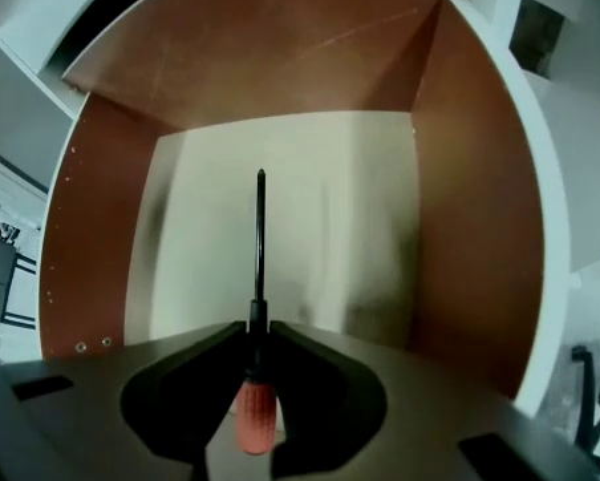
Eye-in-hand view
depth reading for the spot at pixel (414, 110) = 128 mm
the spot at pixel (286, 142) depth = 152 mm
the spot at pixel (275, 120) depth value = 155 mm
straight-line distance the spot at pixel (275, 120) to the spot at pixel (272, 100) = 21 mm
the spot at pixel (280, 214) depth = 149 mm
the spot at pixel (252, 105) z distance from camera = 140 mm
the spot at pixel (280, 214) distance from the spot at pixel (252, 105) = 95 mm
